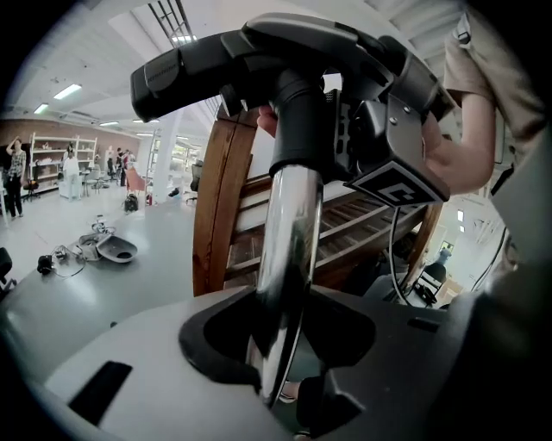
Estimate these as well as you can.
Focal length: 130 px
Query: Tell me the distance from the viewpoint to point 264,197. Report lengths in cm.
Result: About 193 cm.
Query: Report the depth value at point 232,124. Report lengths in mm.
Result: About 380 mm.
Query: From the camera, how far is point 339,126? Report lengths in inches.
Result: About 3 in.
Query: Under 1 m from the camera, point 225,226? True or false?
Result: True.
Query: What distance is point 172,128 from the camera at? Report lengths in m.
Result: About 1.96 m.
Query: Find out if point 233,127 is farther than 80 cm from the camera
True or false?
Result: False.
